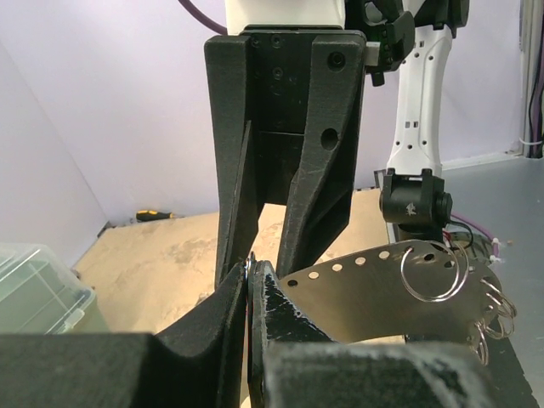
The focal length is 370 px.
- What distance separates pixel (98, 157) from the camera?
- 36.7 in
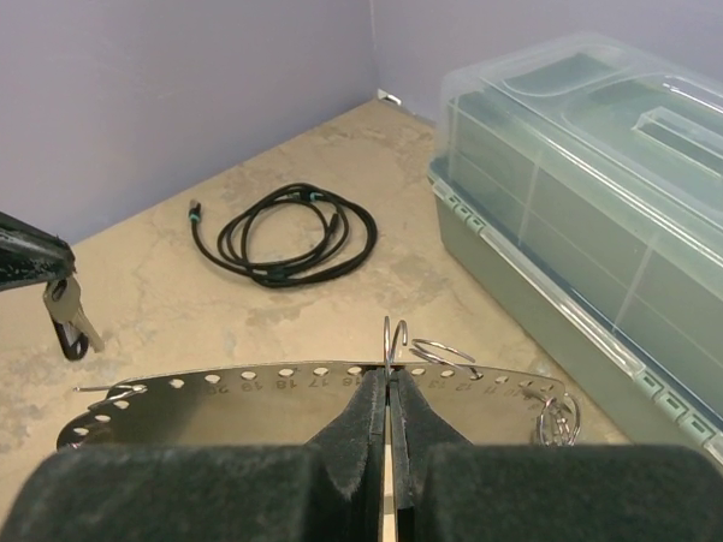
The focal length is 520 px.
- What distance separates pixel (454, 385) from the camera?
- 6.4 in
